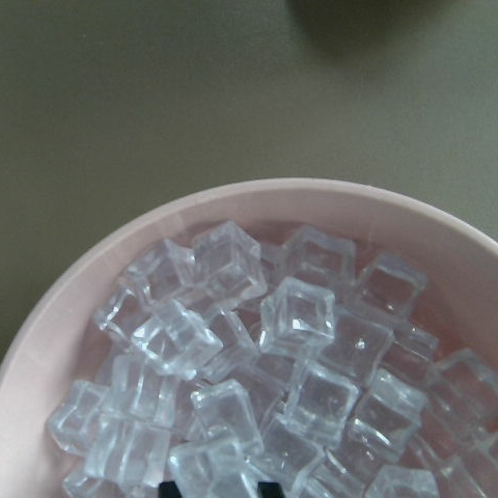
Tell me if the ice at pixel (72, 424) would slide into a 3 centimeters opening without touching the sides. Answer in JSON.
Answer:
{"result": true}
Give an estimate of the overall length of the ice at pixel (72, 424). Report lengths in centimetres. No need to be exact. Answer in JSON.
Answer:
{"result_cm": 3}
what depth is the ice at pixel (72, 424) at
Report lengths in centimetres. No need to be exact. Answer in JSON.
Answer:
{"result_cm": 19}
